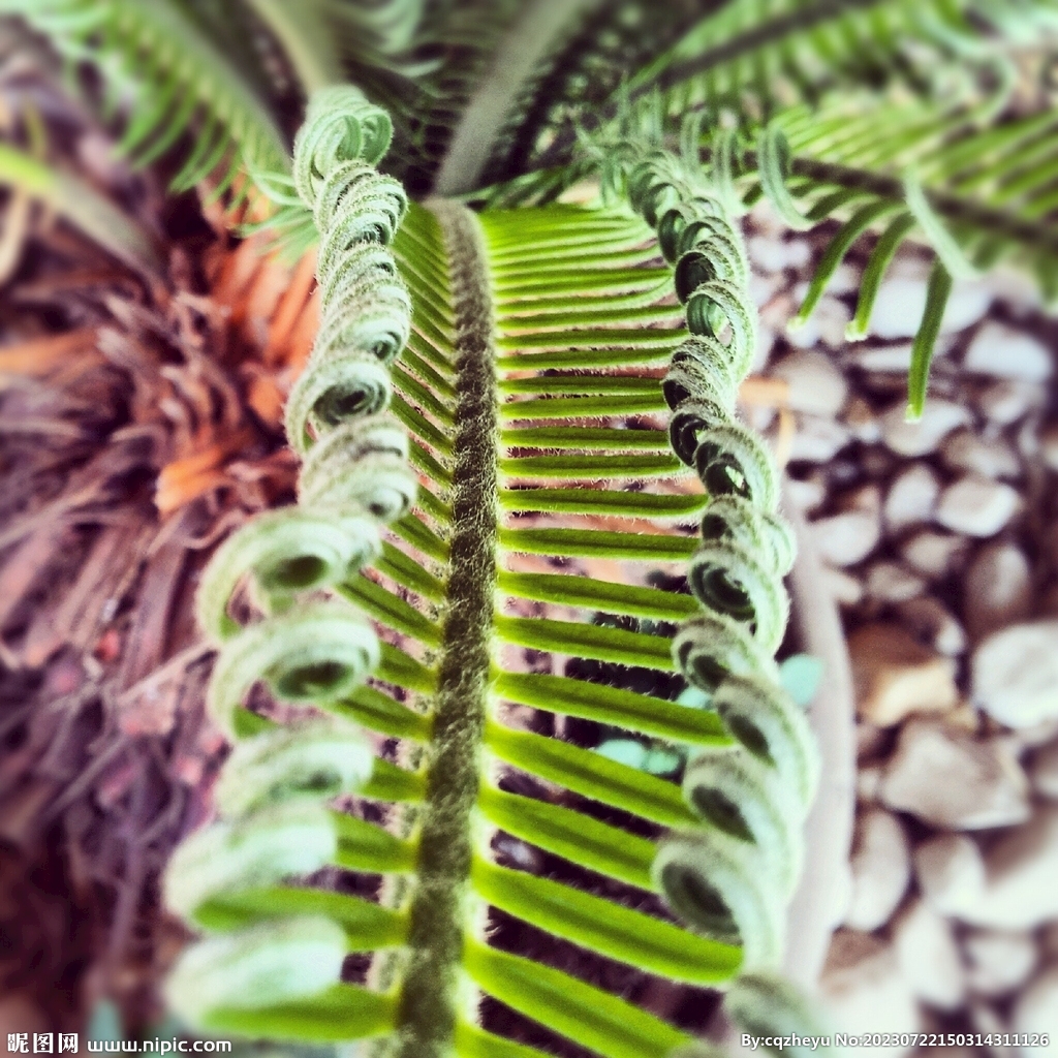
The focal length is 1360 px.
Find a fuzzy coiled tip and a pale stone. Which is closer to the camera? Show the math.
Fuzzy coiled tip: pixel (281, 563), depth ≈ 17.5 cm
Pale stone: pixel (955, 779), depth ≈ 35.5 cm
Compare the depths: 17.5 < 35.5
Closer to the camera: fuzzy coiled tip
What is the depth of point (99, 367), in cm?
31.6
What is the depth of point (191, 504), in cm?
30.3
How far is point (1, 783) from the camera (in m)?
0.290
